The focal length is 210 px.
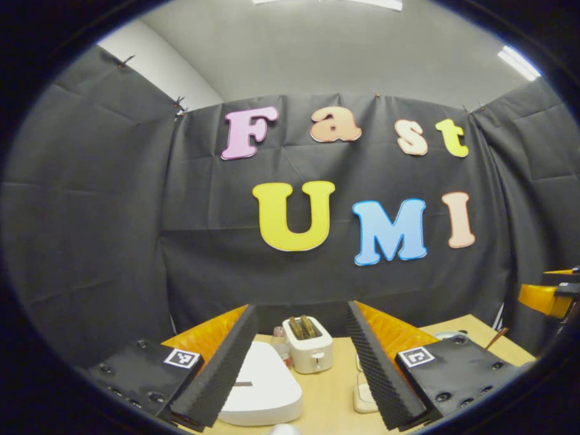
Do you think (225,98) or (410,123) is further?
(225,98)

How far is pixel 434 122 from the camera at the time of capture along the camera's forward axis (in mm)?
851

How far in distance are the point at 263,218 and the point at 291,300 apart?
45.8cm

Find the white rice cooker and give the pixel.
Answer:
(262, 385)

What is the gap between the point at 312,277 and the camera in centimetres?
88.0

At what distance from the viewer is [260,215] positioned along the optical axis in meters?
0.92

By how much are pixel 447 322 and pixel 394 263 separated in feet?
1.66

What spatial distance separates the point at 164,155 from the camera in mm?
992

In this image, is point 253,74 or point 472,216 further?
point 253,74

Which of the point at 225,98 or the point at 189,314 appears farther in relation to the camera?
the point at 225,98

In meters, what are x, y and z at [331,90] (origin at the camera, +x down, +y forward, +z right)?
(-2.060, 2.292, 0.564)

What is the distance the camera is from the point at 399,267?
82.3 cm

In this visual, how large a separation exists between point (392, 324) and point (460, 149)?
1.30 metres

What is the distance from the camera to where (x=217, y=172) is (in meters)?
0.99

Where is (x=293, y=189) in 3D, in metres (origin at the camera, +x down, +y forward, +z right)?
(-0.148, 0.928, 0.017)

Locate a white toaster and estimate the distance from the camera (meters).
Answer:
(308,344), 0.516 meters

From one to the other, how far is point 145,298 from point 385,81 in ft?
11.07

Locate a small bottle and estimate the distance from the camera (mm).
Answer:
[279,342], 556 mm

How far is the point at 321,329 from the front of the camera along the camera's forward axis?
0.60 meters

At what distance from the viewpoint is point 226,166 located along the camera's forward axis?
992mm
